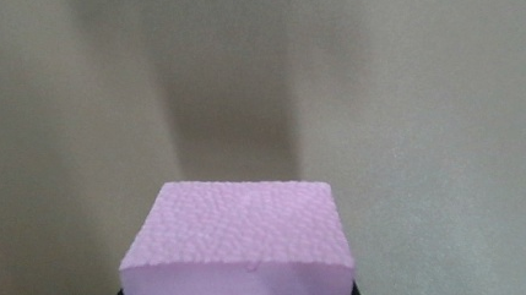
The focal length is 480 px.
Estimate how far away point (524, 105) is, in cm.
22.9
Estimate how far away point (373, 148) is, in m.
0.242
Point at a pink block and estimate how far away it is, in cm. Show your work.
Pixel: (238, 268)
Edge pixels: (125, 292), (350, 292)
Size in the image = 350 - 125 = 225 px
Real size ≈ 5.7 cm
Depth = focal length * real size / size in the image = 480 * 5.7 / 225 = 12.2 cm
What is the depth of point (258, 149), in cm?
24.9
